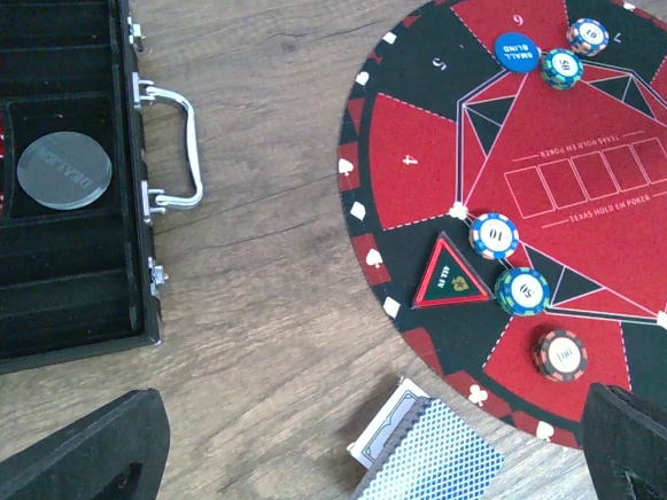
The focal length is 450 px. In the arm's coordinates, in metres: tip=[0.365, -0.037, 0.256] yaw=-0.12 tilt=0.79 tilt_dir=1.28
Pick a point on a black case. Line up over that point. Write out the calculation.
Black case: at (80, 272)
Spot straight below the gripper: (318, 410)
Offset right in the image ≈ -0.169 m
Offset up in the image ≈ 0.092 m
Image right, in the arm's axes = (cos(yaw), sin(yaw)) = (cos(-0.12), sin(-0.12)) = (0.993, -0.120)
Image up, in the arm's axes = (-sin(yaw), cos(yaw)) = (0.120, 0.993)
Move = offset right * image right + offset up * image up = -0.169 * (0.993, -0.120) + 0.092 * (0.120, 0.993) = (-0.157, 0.112) m
Goal = tip + move = (0.365, -0.037) + (-0.157, 0.112) = (0.208, 0.075) m
Distance to move = sqrt((-0.157)^2 + 0.112^2) = 0.193 m
Lined up to begin with (within 0.02 m)? 0.193 >= 0.02, so no
